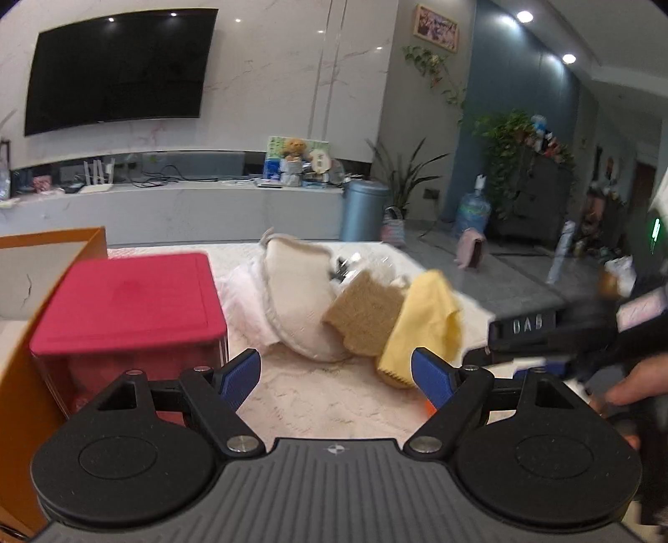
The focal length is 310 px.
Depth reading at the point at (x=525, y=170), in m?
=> approx. 2.14 meters
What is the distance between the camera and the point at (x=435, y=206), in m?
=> approx. 2.35 meters
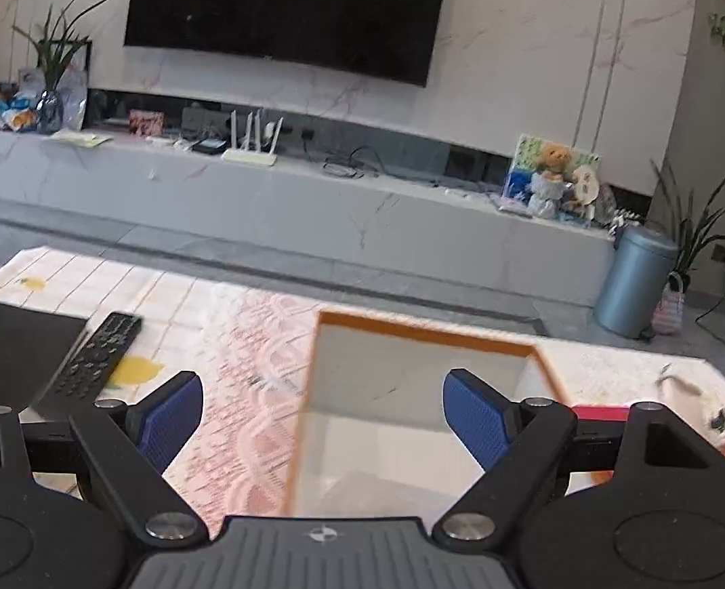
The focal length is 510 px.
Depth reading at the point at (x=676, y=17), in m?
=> approx. 1.60 meters
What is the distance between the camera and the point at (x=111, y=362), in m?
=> approx. 0.45 meters
